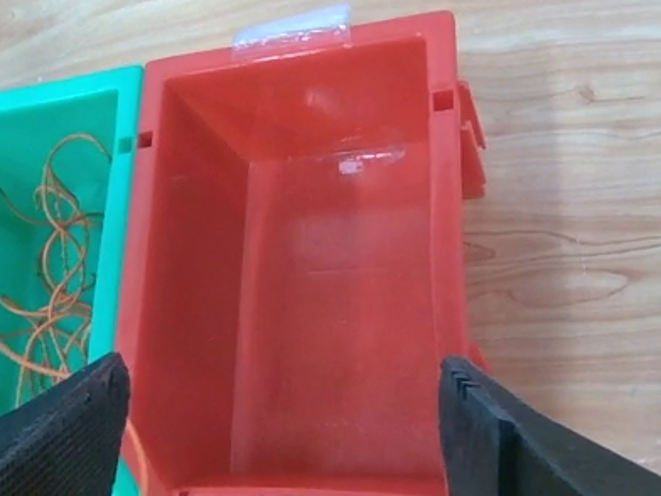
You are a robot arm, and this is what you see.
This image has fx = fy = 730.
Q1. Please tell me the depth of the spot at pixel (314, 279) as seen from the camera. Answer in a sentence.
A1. That's 317 millimetres.

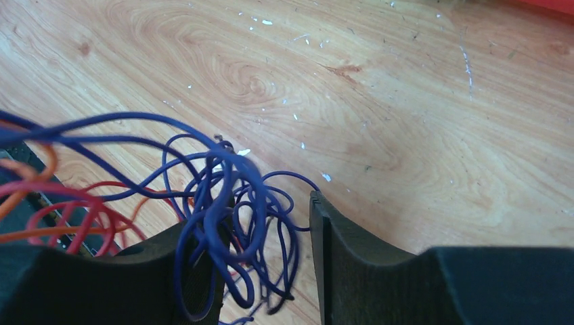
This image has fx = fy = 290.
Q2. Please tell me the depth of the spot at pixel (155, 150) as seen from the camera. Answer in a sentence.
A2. That's 236 millimetres.

